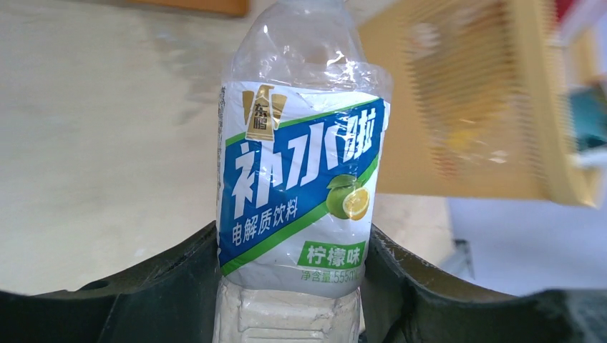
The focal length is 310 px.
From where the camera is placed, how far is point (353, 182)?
4.04 inches

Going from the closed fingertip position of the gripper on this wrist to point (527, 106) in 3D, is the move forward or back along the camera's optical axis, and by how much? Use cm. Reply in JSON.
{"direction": "forward", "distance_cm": 6.5}

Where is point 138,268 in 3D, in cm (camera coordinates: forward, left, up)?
(8.5, 4.7, -2.6)

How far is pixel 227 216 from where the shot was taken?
10.6cm

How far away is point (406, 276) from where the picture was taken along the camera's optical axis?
0.08 meters

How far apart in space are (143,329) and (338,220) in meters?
0.06

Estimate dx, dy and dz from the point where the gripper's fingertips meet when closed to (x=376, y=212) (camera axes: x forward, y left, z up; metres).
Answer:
(0.407, -0.131, -0.044)

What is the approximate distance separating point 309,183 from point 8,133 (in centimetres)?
28.3

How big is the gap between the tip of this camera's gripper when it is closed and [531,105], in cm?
18.8

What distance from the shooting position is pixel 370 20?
11.86 inches

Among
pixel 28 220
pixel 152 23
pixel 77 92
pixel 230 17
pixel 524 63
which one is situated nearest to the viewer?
pixel 524 63

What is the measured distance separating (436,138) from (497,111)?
0.176 feet

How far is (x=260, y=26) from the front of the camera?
105 mm

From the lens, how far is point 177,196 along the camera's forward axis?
328mm

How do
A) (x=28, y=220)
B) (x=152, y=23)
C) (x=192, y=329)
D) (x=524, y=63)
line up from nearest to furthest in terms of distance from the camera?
(x=192, y=329) → (x=524, y=63) → (x=28, y=220) → (x=152, y=23)

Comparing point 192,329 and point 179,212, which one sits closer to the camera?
point 192,329

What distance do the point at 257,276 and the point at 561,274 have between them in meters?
0.79

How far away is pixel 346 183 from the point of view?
10.2 cm

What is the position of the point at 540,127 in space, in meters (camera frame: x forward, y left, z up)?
(0.212, -0.162, 0.033)

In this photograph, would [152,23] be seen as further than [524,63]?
Yes

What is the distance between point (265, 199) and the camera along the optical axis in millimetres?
102

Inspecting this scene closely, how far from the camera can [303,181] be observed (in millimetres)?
101

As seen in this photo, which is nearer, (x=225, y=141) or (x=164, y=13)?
(x=225, y=141)

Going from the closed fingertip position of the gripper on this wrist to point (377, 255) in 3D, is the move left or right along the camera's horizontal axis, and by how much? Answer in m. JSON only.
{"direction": "right", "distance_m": 0.030}

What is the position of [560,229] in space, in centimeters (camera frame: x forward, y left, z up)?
(62.7, -52.1, -11.2)

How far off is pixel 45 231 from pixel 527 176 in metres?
0.40

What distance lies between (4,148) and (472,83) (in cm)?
37.3
